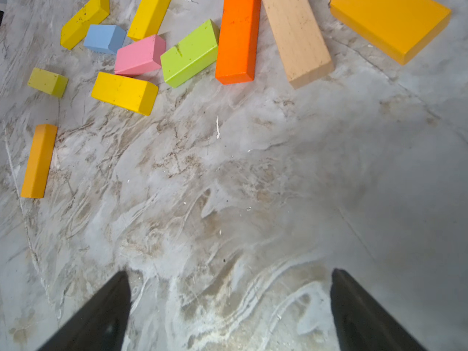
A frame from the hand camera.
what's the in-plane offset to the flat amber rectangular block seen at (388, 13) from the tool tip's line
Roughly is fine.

right: 0.09 meters / up: 0.09 meters

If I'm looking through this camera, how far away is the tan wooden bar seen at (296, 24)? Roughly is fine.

0.17 meters

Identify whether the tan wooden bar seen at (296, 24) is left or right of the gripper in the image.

right

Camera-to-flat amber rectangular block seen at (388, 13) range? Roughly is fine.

0.14 meters

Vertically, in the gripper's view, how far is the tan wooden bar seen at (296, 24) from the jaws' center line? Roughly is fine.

up: 0.08 meters

